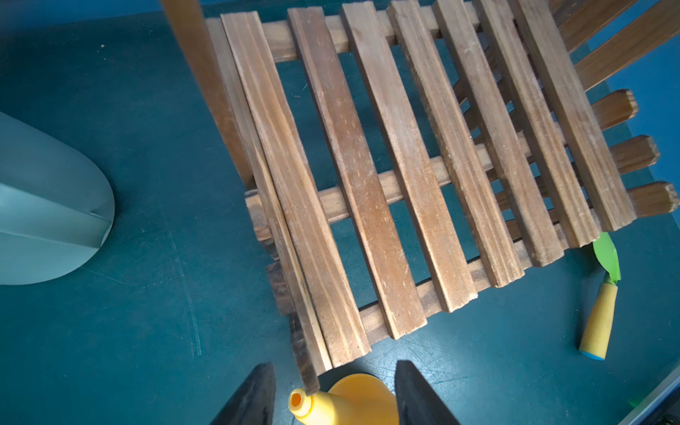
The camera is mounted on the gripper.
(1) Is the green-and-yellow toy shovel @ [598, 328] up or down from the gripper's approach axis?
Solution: down
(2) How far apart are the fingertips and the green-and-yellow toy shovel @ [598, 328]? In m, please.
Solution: 0.446 m
